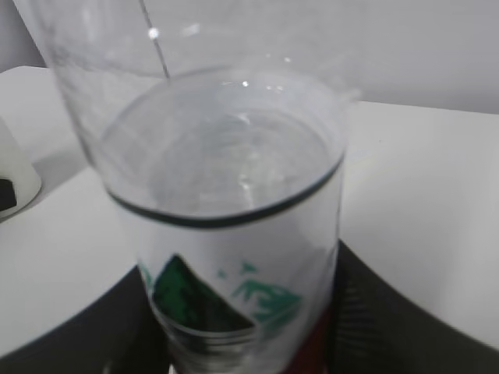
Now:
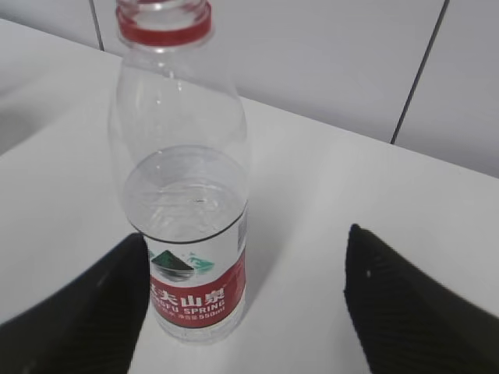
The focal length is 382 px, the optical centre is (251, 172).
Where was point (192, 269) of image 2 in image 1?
moved
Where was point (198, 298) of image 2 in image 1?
out of view
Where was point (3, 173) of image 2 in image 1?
[36, 218]
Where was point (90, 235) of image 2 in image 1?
hidden
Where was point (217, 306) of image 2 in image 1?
out of view
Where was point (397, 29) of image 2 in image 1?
out of view
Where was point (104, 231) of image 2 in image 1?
hidden
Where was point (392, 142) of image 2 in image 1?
out of view
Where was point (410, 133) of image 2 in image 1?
out of view
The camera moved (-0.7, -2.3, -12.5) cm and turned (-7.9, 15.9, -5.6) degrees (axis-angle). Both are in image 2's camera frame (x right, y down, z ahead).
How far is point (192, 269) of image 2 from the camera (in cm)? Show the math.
Match in image 1: it moved, so can't triangulate
Depth by eye: about 19.0 cm
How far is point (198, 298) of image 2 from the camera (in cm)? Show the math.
Match in image 1: out of view, so can't triangulate
Depth by eye: about 21.3 cm
